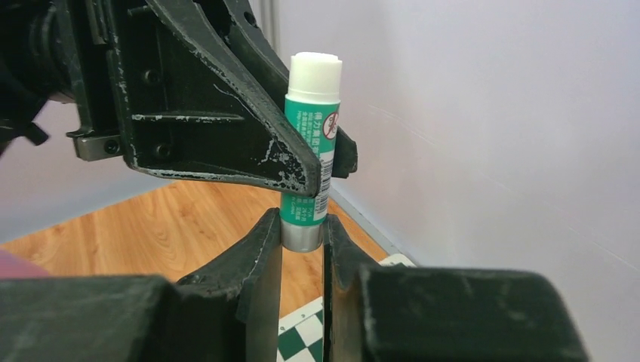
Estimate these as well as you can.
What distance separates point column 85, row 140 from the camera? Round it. 13 centimeters
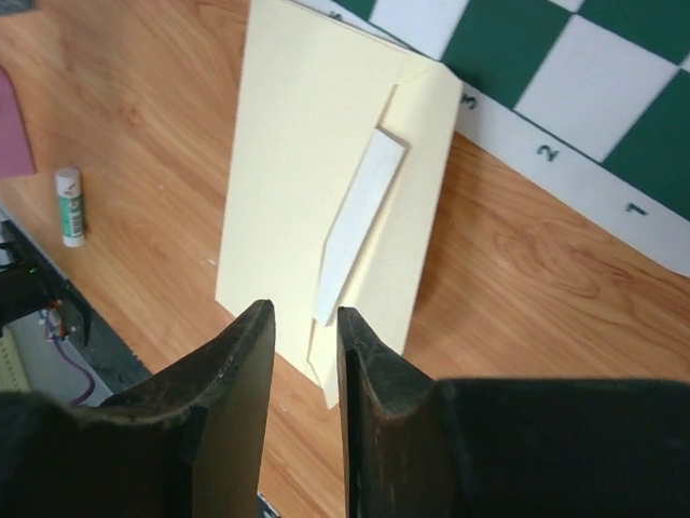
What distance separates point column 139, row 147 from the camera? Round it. 35 centimeters
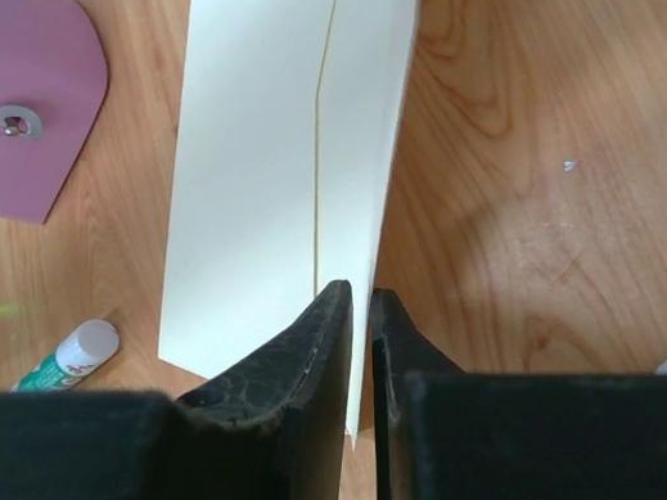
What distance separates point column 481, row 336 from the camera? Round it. 15 centimeters
